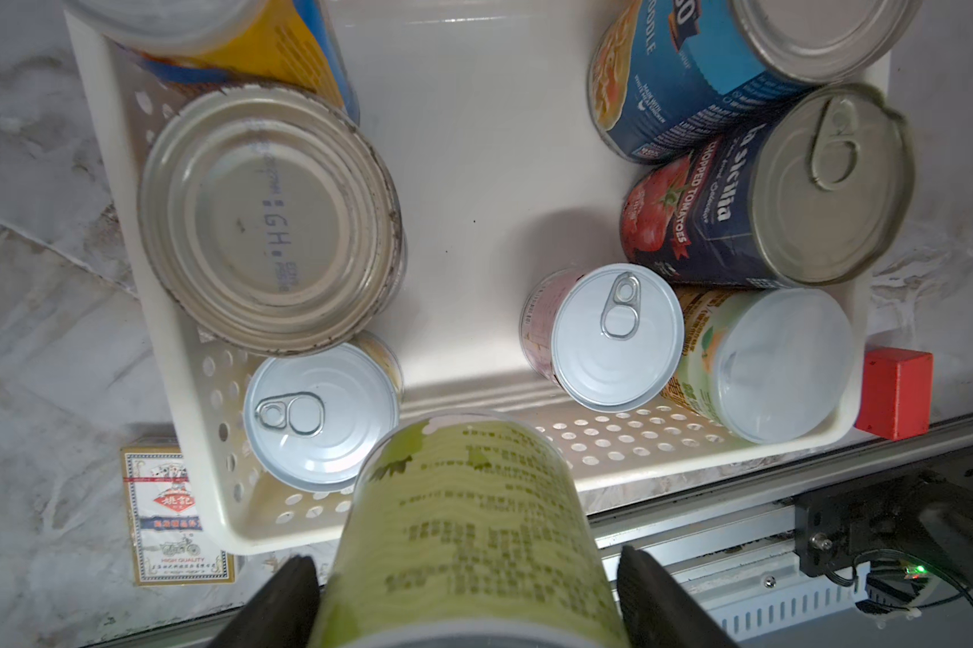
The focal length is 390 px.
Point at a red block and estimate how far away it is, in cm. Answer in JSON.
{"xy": [893, 391], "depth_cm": 27.9}
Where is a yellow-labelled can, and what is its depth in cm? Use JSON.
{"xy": [319, 416], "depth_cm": 19.0}
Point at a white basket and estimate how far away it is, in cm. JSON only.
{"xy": [608, 470], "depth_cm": 20.0}
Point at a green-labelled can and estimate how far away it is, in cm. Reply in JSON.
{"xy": [464, 511], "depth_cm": 8.1}
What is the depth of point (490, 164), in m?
0.237
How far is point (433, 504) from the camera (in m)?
0.084
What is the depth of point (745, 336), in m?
0.185
